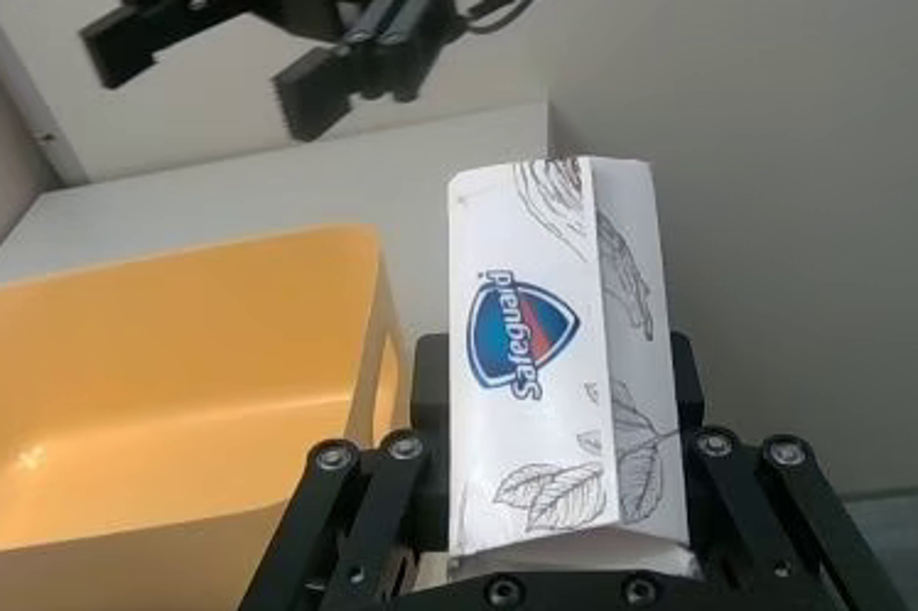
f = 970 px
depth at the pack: 14.5 centimetres
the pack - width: 3.5 centimetres
